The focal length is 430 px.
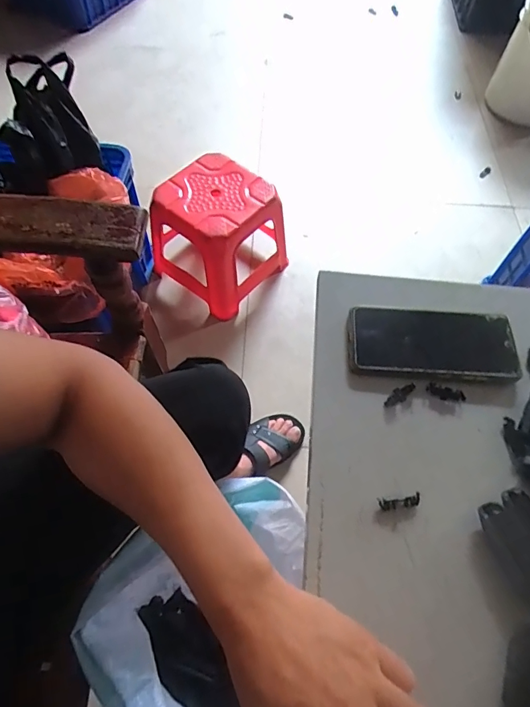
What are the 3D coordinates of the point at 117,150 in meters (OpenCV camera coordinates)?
(-0.309, -0.427, 0.910)

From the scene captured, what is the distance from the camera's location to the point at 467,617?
329mm

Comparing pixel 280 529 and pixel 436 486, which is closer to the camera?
pixel 436 486

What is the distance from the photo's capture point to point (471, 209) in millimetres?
1288

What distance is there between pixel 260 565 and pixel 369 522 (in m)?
0.104

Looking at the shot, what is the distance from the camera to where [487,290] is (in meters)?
0.471

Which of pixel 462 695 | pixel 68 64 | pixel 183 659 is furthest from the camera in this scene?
pixel 68 64

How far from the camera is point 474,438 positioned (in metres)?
0.396

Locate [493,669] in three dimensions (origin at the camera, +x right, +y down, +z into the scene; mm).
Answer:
(163, 225, 309)

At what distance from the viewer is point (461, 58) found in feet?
5.424

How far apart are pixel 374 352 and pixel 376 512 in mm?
149

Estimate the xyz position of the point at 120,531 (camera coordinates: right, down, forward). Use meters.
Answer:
(-0.193, 0.238, 0.578)

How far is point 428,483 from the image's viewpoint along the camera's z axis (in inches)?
14.57

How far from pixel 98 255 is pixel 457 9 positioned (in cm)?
200.5

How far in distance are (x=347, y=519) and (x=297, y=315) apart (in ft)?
2.524

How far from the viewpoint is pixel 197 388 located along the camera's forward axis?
0.430m

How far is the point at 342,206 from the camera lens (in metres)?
1.281

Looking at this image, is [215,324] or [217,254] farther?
[215,324]

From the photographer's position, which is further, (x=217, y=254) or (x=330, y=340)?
(x=217, y=254)

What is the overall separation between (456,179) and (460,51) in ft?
2.476

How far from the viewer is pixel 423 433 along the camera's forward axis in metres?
0.398

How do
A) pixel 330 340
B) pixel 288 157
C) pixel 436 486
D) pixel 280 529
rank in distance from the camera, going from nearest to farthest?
pixel 436 486 → pixel 330 340 → pixel 280 529 → pixel 288 157

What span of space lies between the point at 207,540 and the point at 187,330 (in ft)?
2.729
